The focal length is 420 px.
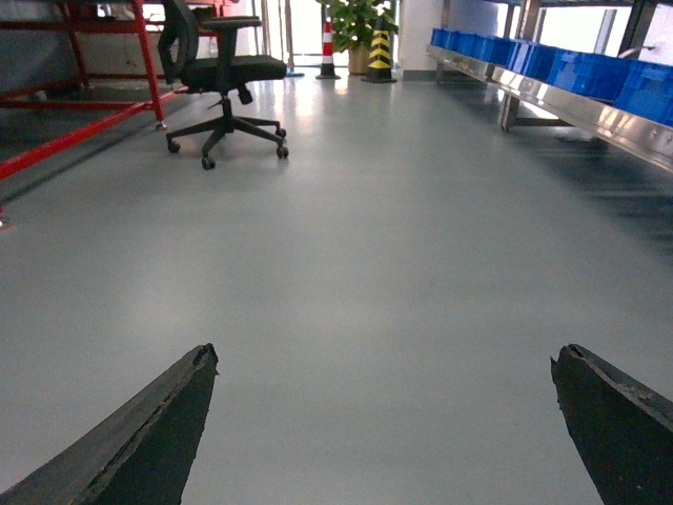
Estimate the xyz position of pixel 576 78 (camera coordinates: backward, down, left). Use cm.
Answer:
(-162.1, -71.1, -89.9)

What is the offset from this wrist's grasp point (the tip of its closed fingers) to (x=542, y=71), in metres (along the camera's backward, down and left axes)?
(-1.865, -0.920, -0.918)

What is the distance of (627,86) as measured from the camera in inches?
55.07

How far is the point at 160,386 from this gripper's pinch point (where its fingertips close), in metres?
0.049

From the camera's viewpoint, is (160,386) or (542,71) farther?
(542,71)

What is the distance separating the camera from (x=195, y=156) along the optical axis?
214.2 centimetres

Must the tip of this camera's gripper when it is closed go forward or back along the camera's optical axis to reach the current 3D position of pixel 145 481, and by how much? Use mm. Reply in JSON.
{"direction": "back", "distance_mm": 27}

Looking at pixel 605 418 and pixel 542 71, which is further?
pixel 542 71

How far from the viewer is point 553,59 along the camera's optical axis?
1.912 meters

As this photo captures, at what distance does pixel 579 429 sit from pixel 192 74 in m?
2.099

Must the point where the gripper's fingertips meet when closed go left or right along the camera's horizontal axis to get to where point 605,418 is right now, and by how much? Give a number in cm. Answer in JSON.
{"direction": "right", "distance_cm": 4.2}

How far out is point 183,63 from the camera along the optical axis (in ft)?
6.022

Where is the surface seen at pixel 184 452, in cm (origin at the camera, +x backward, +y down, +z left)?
(-8.7, 4.0, 3.3)

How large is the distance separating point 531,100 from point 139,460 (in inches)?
86.28

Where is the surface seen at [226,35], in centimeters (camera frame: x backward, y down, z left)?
(-175.4, -95.0, 49.6)

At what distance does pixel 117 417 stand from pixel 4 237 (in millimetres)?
1700

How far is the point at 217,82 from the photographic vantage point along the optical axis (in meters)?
1.850

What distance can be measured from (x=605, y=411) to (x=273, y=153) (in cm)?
225.0

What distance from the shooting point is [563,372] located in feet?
0.316

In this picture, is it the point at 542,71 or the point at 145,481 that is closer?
the point at 145,481

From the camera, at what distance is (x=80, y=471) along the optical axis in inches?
2.52

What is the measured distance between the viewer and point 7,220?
145.7 cm

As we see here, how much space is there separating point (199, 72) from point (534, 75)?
1553 mm

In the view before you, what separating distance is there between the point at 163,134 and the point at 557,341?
238.9 cm

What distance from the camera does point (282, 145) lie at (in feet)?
6.938
